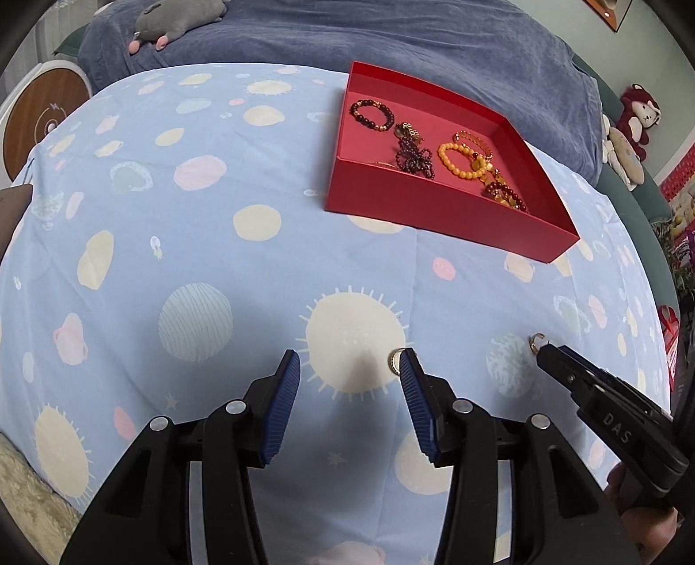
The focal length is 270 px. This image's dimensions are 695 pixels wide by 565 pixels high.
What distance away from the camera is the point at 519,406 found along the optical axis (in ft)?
0.499

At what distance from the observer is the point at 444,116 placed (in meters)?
0.320

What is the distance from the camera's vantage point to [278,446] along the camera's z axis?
0.255 ft

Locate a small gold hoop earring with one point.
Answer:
(395, 361)

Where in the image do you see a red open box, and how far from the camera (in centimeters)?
(449,214), 18.7 centimeters

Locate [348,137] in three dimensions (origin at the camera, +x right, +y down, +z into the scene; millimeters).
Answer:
(1, -144, 244)

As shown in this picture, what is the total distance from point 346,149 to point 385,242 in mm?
108

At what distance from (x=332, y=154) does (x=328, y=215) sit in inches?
3.03

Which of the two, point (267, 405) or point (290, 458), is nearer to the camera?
point (267, 405)

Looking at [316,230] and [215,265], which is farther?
[316,230]

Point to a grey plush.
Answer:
[180,18]

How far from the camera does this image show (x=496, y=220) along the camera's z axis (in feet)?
0.611

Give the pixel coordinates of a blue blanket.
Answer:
[393,37]

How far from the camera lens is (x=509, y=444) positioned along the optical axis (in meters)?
0.062

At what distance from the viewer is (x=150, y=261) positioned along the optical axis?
145 millimetres

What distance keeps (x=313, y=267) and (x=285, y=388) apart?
0.290 feet

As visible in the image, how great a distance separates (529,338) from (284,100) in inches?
13.92

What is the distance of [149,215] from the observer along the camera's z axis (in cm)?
16.0

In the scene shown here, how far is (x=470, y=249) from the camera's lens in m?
0.208

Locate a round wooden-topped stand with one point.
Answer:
[43, 115]

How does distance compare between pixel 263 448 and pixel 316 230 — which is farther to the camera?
pixel 316 230

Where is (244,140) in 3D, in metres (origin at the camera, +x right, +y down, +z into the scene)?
(-0.096, -0.133, 0.217)
